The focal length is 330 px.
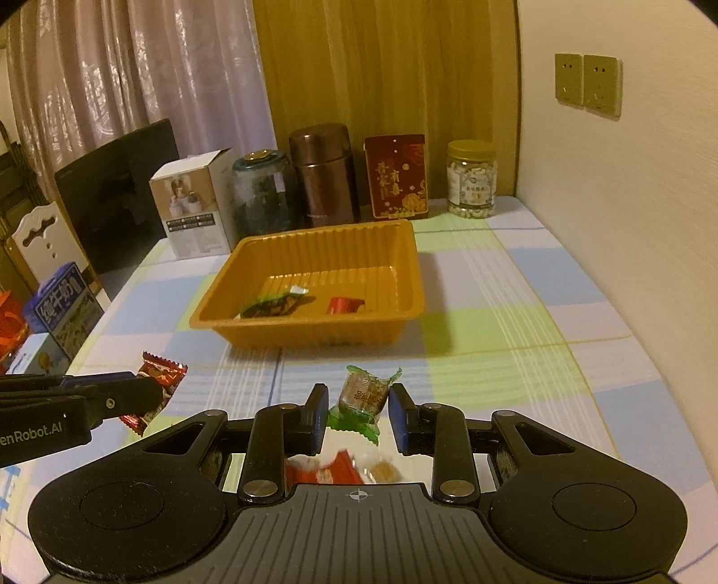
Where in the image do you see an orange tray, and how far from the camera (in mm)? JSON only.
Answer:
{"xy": [413, 269], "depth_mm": 391}

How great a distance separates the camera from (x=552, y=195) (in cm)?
52.7

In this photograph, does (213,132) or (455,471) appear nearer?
(455,471)

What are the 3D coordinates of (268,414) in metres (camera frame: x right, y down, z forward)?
(-0.026, 0.029, 0.090)

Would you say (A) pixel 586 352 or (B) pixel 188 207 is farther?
(B) pixel 188 207

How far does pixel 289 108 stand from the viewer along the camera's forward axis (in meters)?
0.559

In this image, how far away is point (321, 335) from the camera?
1.241ft

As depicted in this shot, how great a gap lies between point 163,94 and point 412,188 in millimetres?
1412

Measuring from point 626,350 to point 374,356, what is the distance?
0.325m

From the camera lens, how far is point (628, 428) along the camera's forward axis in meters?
0.248

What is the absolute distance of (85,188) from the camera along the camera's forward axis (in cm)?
66.6

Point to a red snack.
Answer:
[343,304]

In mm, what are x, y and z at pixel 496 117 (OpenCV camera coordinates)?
(284, -399, 568)

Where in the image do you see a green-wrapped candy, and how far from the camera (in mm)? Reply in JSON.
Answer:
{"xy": [363, 392], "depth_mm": 138}

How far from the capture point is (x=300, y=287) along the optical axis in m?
0.467

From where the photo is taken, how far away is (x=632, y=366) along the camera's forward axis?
0.994 ft

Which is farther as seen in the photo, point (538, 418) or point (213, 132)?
point (213, 132)

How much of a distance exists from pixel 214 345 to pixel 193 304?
0.118 metres

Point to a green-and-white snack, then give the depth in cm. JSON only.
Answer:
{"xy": [269, 306], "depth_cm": 43.0}

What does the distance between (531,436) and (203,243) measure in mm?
648

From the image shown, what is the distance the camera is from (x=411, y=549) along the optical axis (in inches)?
1.67
